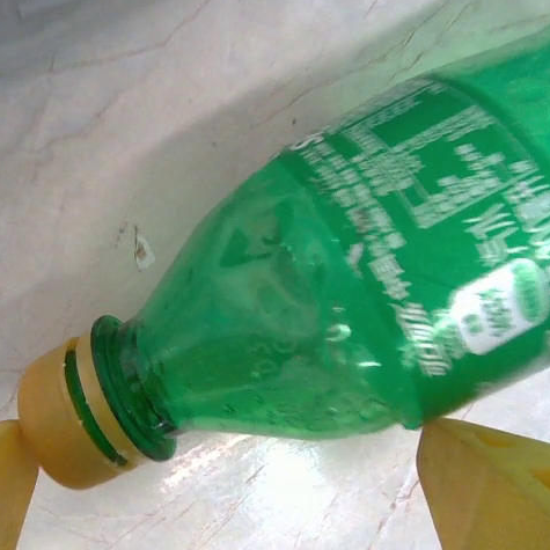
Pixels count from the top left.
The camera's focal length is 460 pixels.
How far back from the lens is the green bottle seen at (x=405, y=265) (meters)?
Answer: ~0.068 meters.
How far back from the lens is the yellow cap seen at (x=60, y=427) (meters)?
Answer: ~0.086 meters.
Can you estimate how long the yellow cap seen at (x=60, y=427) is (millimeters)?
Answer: ~28 millimeters.
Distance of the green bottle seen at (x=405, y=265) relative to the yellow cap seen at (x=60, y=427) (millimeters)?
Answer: ~68 millimeters.
